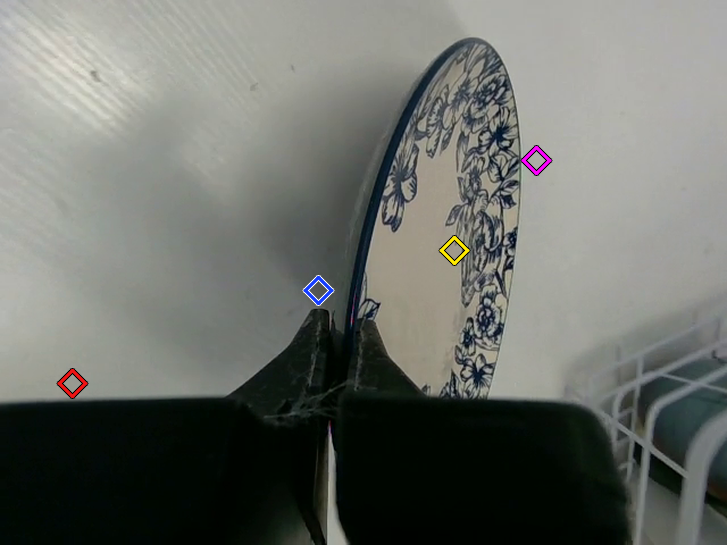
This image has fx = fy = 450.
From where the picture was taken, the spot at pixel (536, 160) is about 29 centimetres away.
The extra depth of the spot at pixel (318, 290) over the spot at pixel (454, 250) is 4 centimetres.
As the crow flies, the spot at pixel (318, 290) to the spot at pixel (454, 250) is 8 centimetres.
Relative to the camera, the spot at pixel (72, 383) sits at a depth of 20 centimetres.
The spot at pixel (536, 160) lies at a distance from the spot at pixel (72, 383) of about 29 centimetres.
